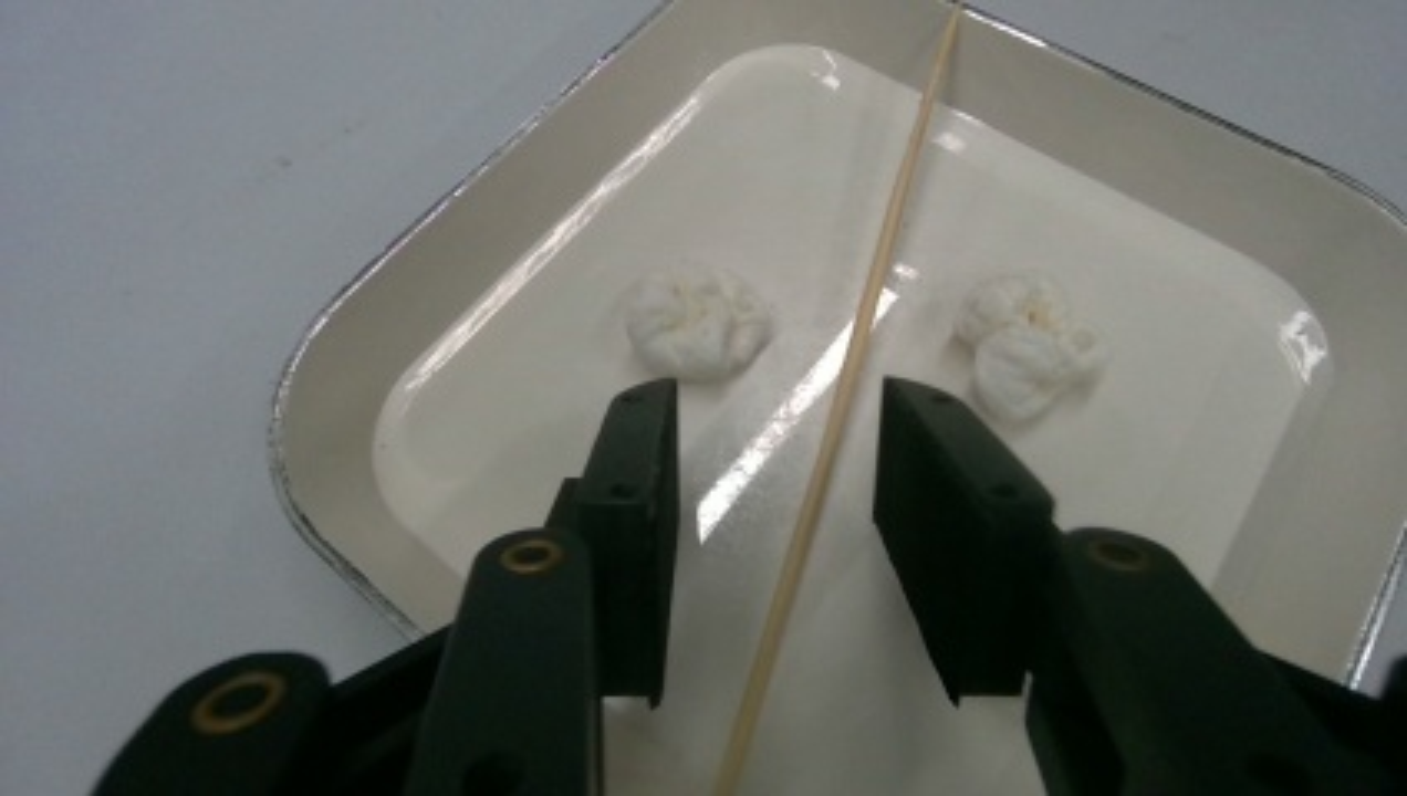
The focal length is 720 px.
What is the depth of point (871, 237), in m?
0.141
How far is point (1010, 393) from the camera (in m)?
0.116
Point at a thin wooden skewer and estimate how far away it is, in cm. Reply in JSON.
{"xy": [794, 565], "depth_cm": 11.6}
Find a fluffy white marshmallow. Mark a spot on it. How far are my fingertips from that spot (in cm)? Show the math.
Where the fingertips would meet: pixel (765, 446), depth: about 11.4 cm
Fluffy white marshmallow: pixel (695, 313), depth: about 12.4 cm
Forward = object depth - fingertip depth = 12.4 - 11.4 = 1.0 cm
Right of the fingertips: about -1.1 cm
Down from the fingertips: about -2.2 cm
Total distance = sqrt(forward^2 + right^2 + down^2) = sqrt(1.0^2 + (-1.1)^2 + (-2.2)^2) = 2.7 cm
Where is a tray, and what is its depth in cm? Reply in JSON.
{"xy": [711, 157], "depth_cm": 15.1}
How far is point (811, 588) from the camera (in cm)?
11.5
